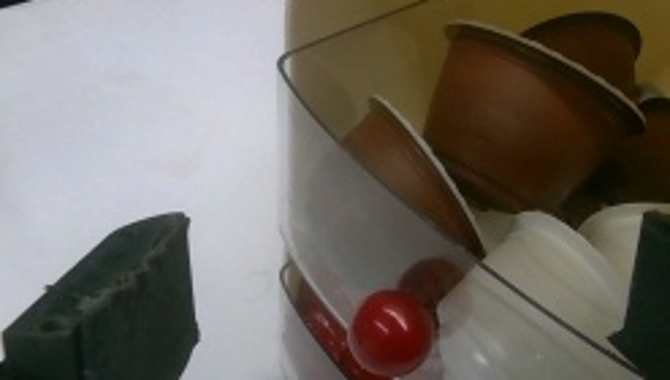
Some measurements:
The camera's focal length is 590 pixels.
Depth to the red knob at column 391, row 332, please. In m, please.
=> 0.111 m.
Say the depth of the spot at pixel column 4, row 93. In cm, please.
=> 38.3 cm.
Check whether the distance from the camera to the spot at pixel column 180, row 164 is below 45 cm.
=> Yep.
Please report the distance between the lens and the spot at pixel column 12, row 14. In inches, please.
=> 17.7 in.
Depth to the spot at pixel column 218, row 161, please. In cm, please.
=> 35.2 cm.
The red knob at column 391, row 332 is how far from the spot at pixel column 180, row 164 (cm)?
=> 26.1 cm.
